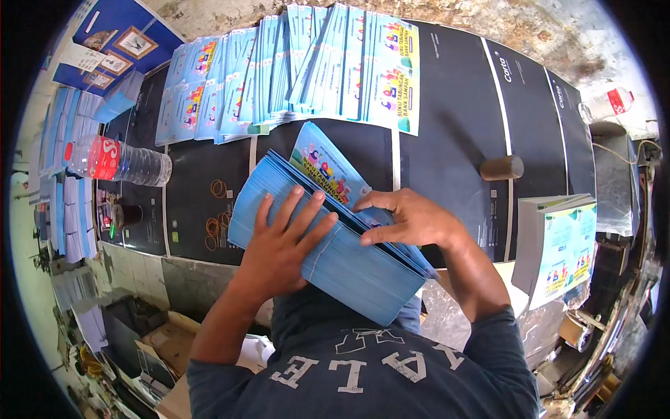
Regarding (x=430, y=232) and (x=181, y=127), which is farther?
(x=181, y=127)

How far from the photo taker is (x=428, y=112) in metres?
0.378

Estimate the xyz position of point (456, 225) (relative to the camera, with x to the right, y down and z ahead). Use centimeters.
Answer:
(16.0, 1.9, 26.6)

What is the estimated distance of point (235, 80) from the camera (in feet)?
1.197

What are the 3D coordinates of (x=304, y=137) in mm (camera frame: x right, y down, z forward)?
(-58, -120, 334)

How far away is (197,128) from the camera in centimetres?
37.9

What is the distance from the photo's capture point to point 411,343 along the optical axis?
0.879 ft

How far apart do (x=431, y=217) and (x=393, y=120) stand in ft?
0.682

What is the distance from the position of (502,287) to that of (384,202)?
25.1 cm

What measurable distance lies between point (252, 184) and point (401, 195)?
0.214 meters

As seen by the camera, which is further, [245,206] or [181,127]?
[181,127]

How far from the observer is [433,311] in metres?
1.190

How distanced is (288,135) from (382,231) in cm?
26.3

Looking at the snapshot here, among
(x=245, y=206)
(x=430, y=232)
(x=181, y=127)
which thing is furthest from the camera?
(x=181, y=127)

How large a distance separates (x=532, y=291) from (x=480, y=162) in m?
0.320

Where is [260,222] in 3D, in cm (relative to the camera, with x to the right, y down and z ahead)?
(-11.2, 1.6, 28.9)

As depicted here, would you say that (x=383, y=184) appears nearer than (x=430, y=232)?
No

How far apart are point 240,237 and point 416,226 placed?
10.30 inches

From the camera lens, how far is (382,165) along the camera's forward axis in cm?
39.4

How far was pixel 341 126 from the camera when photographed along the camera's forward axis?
1.285 ft

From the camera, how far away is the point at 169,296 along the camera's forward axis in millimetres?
1339

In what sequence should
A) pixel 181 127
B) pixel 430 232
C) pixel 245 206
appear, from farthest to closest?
pixel 181 127 → pixel 245 206 → pixel 430 232

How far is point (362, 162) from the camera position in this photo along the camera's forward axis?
0.399 meters
